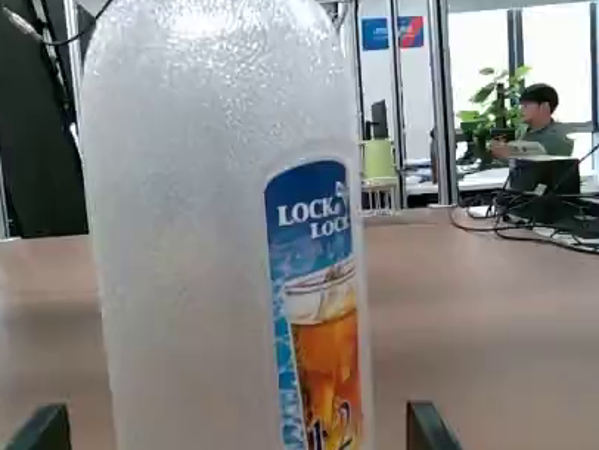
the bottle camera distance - 15.3cm
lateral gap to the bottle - 0.4cm to the left
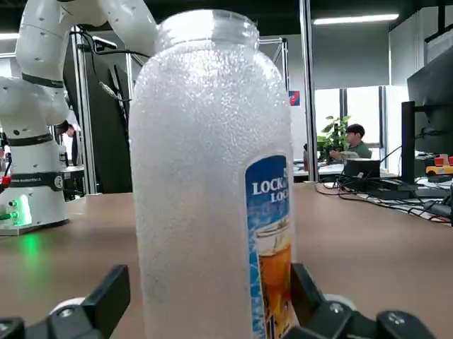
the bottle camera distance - 11.5cm
